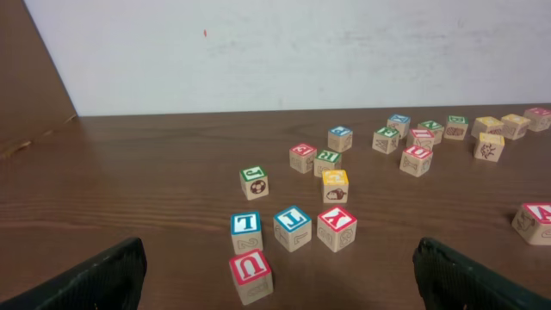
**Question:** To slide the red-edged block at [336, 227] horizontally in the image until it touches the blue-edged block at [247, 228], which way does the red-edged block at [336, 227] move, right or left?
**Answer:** left

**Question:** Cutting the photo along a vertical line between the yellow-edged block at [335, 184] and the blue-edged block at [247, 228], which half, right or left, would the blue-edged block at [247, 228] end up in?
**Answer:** left

